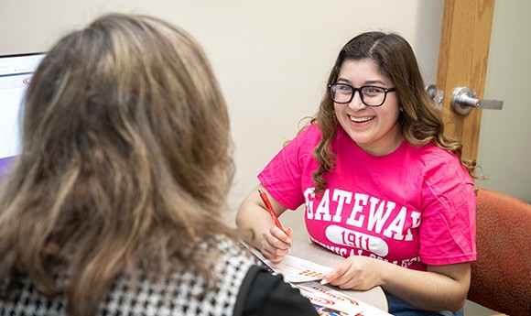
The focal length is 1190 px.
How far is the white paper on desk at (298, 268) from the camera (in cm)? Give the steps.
Opposite edges: (264, 260), (322, 278)
True size: about 11.9 cm
Size in pixels = sqrt((322 - 264)^2 + (278 - 260)^2) = 61 px
Depth = focal length * true size / size in pixels = 1190 * 11.9 / 61 = 232.1 cm
